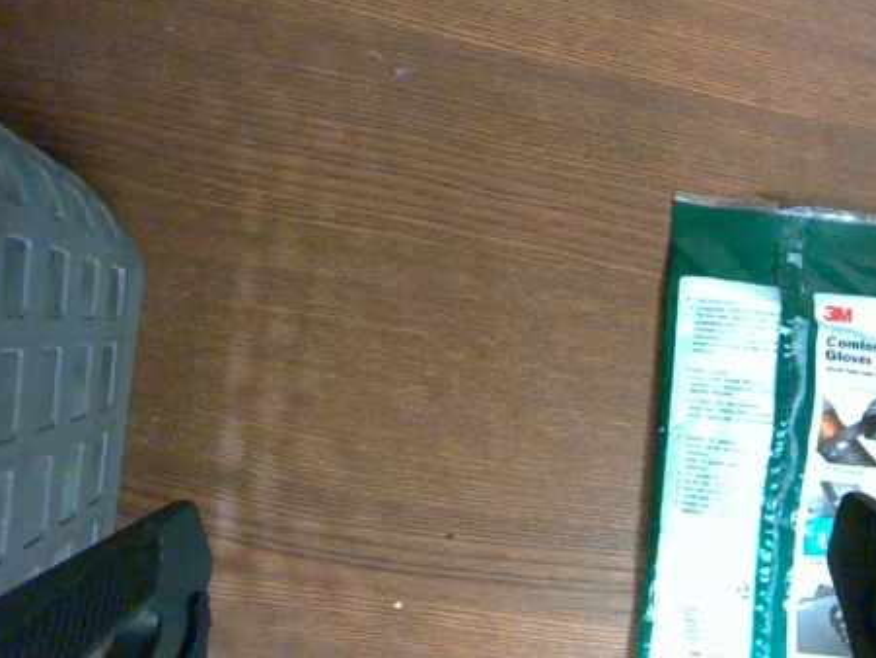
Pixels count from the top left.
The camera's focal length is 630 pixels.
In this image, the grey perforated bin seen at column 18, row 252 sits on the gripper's left.
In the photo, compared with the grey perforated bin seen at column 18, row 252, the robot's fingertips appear lower.
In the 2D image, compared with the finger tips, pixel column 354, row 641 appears lower.
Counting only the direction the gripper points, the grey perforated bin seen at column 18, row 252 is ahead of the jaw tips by 11.6 centimeters.
